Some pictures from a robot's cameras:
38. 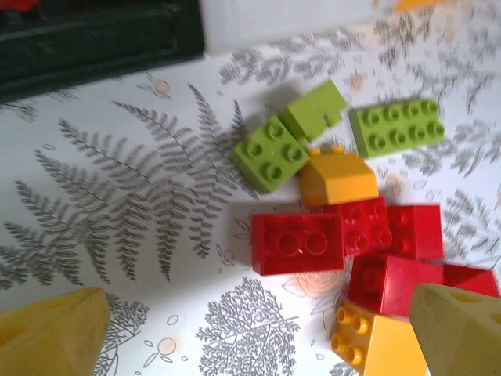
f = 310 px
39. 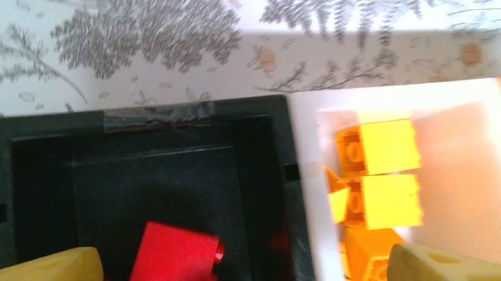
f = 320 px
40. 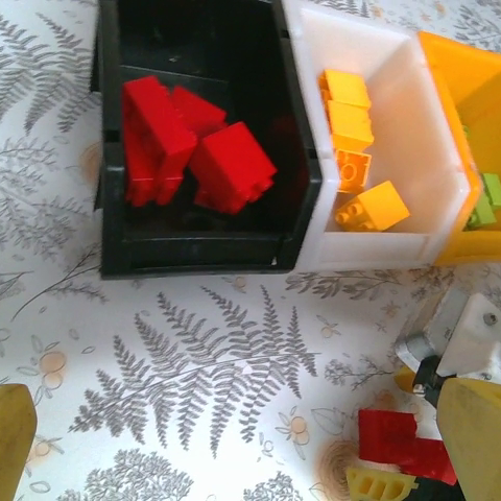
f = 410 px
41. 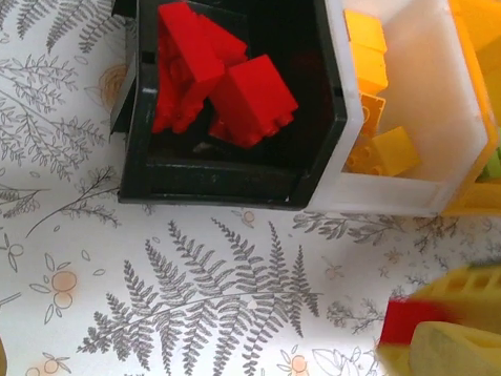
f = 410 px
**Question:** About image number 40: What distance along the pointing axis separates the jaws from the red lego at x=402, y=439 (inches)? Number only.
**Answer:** 4.4

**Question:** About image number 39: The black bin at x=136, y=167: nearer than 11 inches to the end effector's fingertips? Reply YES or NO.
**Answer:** YES

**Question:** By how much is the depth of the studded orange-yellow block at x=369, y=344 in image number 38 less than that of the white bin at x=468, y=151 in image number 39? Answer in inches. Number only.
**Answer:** 0.9

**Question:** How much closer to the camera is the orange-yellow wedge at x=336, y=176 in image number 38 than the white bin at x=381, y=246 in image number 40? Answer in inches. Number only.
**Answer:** 4.6

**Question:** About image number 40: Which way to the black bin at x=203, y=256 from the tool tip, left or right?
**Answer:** left

